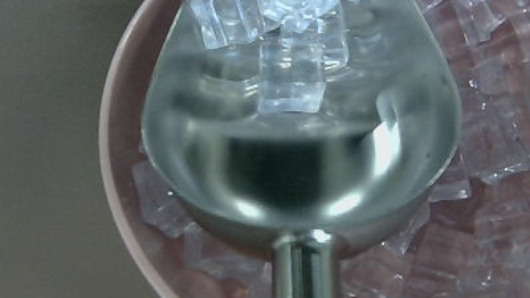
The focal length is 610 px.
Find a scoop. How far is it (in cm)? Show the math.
Position in the image: (306, 190)
Endpoints: (223, 240), (458, 132)
Size in pixels = √((458 − 223)² + (240 − 132)²) = 259 px
Physical size ≈ 6.8 cm
Distance from the camera = focal length × physical size ÷ size in pixels = 610 × 6.8 ÷ 259 = 16.0 cm
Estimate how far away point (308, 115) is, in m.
0.163
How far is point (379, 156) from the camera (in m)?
0.158
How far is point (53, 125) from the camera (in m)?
0.309
